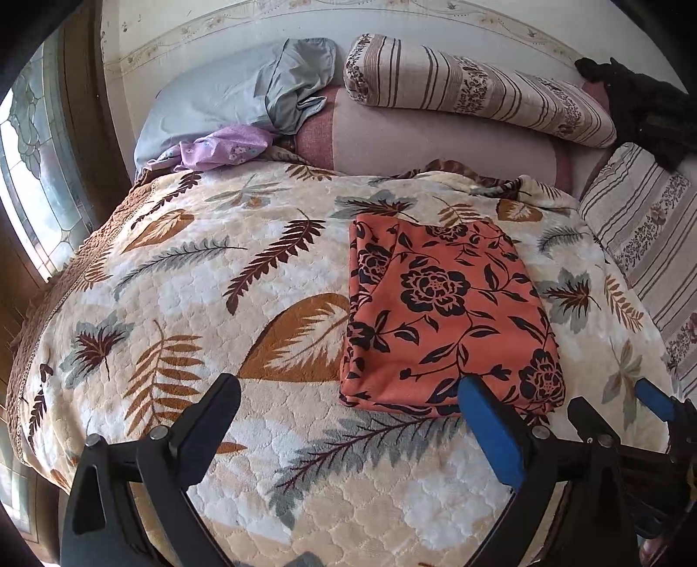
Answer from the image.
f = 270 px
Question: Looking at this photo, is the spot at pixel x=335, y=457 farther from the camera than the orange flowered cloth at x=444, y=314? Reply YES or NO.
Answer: NO

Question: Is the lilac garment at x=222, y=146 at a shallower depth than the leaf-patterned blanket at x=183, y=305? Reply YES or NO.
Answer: NO

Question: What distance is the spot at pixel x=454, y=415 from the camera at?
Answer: The depth at the spot at pixel x=454, y=415 is 0.203 m.

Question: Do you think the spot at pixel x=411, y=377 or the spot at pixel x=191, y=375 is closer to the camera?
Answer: Of the spot at pixel x=191, y=375 and the spot at pixel x=411, y=377, the one nearer the lens is the spot at pixel x=411, y=377.

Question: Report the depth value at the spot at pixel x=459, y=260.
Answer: In camera coordinates, the spot at pixel x=459, y=260 has a depth of 0.291 m.

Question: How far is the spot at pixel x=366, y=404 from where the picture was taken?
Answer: The depth at the spot at pixel x=366, y=404 is 0.204 m.

